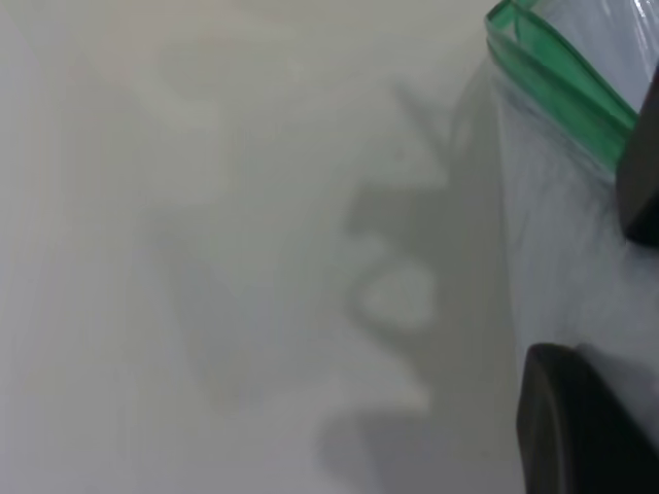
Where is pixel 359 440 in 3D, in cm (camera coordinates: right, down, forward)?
(1.0, 8.4, 28.3)

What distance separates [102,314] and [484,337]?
0.186m

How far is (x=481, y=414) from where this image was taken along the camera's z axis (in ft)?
0.919

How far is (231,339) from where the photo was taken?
30.4 centimetres

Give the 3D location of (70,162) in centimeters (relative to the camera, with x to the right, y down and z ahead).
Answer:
(-14.3, -5.0, 34.3)

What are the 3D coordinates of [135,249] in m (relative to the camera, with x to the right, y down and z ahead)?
(-0.103, -0.003, 0.324)

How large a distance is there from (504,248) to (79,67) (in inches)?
10.04

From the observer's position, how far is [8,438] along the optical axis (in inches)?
11.85

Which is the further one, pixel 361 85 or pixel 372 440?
pixel 361 85

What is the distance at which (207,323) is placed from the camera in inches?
12.10

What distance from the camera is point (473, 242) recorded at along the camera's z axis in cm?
30.4

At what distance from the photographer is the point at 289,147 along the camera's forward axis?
33.1 cm

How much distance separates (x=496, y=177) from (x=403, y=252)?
6.0cm

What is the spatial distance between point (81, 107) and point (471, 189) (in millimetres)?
217

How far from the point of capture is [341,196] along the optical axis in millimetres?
320

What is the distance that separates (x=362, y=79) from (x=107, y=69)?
14.5cm

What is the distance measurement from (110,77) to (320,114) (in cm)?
12.3

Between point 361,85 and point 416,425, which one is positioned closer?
point 416,425

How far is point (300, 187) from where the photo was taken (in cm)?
32.4

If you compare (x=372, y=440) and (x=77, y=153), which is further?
(x=77, y=153)

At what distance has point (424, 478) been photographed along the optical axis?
0.902 ft
